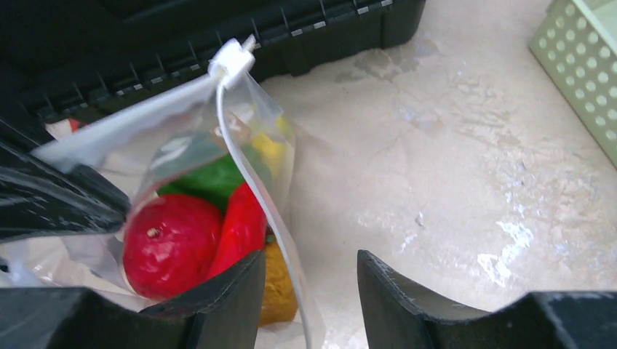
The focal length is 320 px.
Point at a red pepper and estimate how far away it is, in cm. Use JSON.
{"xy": [245, 223], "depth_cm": 20.9}
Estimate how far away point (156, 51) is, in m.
0.26
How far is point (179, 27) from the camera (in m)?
0.24
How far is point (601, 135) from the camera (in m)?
0.28
